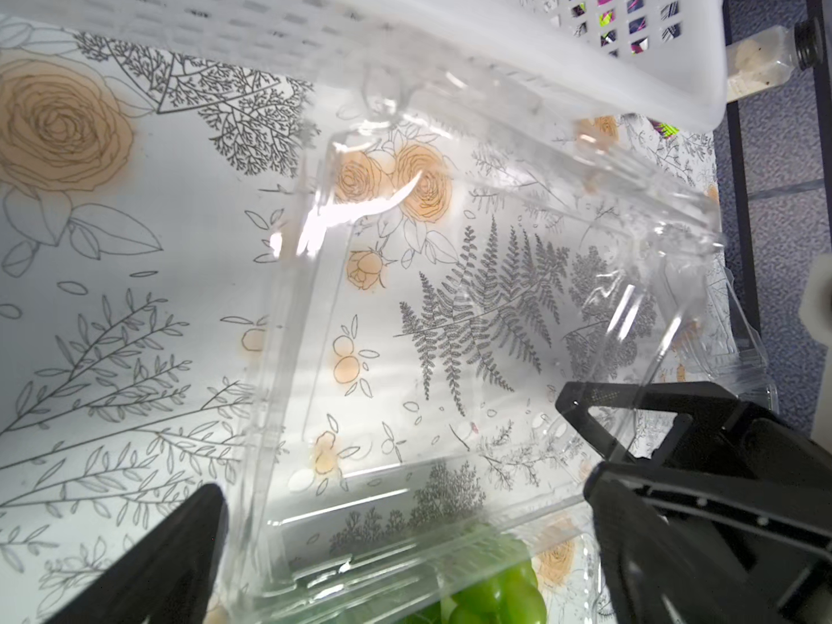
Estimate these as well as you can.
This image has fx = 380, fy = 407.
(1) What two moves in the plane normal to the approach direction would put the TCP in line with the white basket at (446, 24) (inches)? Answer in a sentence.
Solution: Move 0.3 inches to the right and 3.8 inches up.
